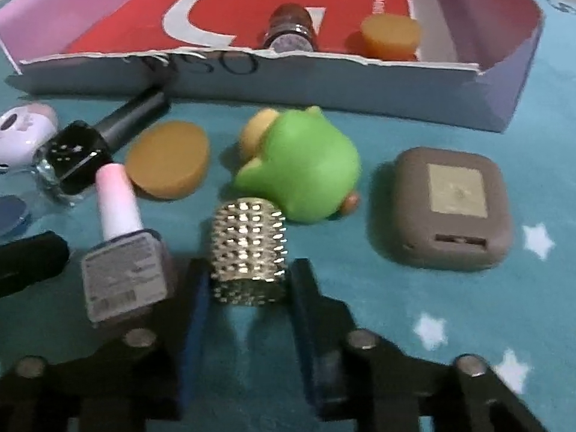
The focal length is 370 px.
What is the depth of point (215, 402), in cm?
10.2
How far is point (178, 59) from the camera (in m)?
0.164
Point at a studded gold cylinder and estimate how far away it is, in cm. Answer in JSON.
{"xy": [249, 249], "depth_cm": 11.4}
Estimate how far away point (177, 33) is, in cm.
25.3
